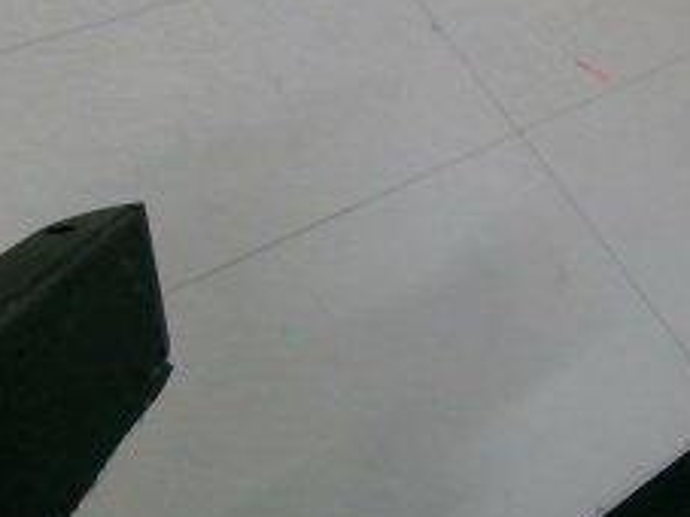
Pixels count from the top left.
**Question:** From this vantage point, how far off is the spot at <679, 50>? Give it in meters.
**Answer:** 0.232m.

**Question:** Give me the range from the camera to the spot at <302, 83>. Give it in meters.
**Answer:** 0.214m.

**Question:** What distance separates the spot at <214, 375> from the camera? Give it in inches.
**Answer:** 6.7in.

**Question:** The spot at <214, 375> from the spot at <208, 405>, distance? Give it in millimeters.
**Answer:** 8mm.

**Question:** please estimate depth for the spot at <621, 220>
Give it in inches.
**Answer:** 7.8in.

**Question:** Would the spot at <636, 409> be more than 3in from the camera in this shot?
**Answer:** Yes.

